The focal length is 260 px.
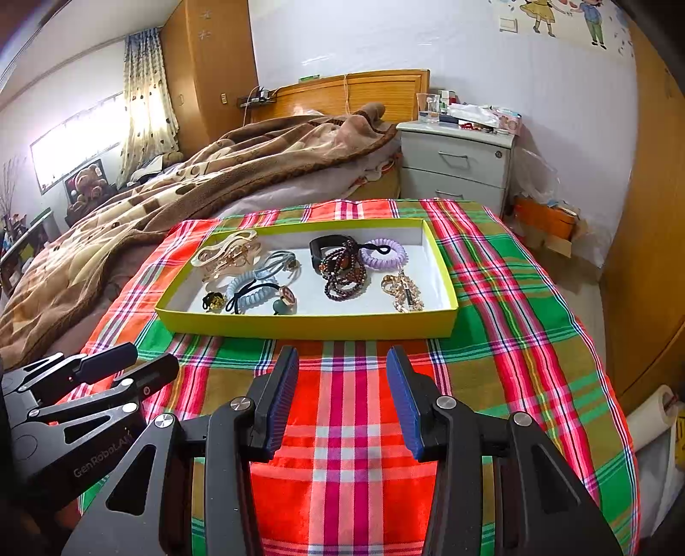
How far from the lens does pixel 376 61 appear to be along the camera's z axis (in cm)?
106.6

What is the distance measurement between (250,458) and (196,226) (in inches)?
17.59

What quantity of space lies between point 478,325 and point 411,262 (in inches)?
4.17

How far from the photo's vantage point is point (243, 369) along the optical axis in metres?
0.197

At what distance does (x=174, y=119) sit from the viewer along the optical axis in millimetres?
1727

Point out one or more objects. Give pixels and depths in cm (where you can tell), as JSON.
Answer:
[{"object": "gold chain", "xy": [403, 291]}, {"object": "blue coil hair tie", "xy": [253, 293]}, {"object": "dark bead bracelet", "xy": [343, 274]}, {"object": "purple coil tie", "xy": [384, 255]}, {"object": "yellow-green tray", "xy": [300, 326], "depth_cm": 20.3}]

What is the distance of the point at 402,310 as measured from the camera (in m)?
0.230

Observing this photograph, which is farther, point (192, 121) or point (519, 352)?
point (192, 121)

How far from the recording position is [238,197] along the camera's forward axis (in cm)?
57.8

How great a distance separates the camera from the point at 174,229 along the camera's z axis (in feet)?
1.417

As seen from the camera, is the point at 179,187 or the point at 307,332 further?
the point at 179,187

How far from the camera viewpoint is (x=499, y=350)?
0.185m

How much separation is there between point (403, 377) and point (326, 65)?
1856 millimetres

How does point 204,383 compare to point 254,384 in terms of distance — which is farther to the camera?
point 204,383

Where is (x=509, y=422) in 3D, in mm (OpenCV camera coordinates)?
(54, 43, 63)

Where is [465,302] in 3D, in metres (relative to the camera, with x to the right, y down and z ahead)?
(0.118, 0.014, 0.230)

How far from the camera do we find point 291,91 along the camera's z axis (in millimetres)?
1411

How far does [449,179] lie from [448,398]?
0.891 metres
